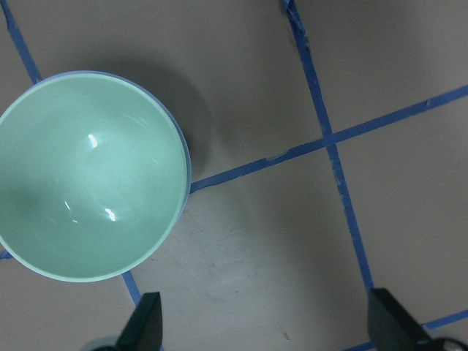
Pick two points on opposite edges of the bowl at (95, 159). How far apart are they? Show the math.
Real size ≈ 15.5 cm
Edges: (95, 72), (95, 280)
Size in pixels = 280 - 72 = 208 px
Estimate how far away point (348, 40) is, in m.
0.316
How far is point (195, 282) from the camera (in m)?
0.361
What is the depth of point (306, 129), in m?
0.332
